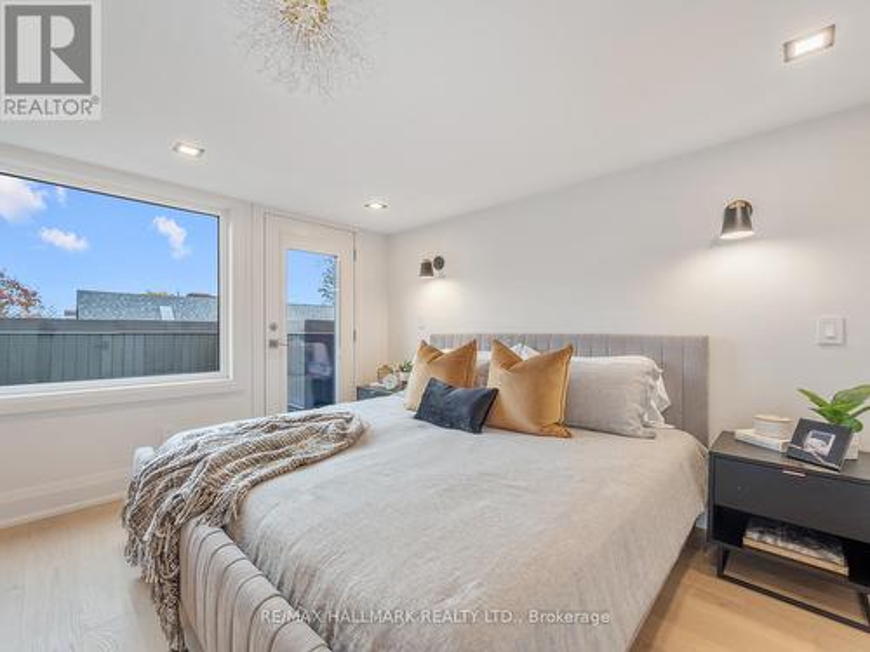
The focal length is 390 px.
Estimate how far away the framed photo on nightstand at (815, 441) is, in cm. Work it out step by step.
Endpoints: (791, 436), (848, 451)
Actual size ≈ 25.1 cm
Size in pixels = √((848 - 791)² + (451 - 436)²) = 59 px
Distance = focal length · actual size / size in pixels = 390 · 25.1 / 59 = 165.9 cm
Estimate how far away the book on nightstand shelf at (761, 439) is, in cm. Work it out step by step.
Endpoints: (734, 431), (786, 447)
Actual size ≈ 26.2 cm
Size in pixels = √((786 - 734)² + (447 - 431)²) = 54 px
Distance = focal length · actual size / size in pixels = 390 · 26.2 / 54 = 189.2 cm
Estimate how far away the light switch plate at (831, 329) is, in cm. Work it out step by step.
Endpoints: (831, 316), (831, 346)
Actual size ≈ 14.5 cm
Size in pixels = 346 - 316 = 30 px
Distance = focal length · actual size / size in pixels = 390 · 14.5 / 30 = 188.5 cm
